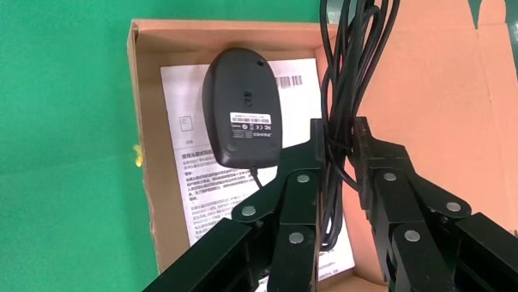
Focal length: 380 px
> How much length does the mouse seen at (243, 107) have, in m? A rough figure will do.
Around 0.09 m.
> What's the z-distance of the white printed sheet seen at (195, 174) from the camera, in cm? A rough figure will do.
Around 29 cm.
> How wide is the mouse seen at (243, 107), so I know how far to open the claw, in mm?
Around 59 mm.
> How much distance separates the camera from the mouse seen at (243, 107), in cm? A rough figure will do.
Around 28 cm.
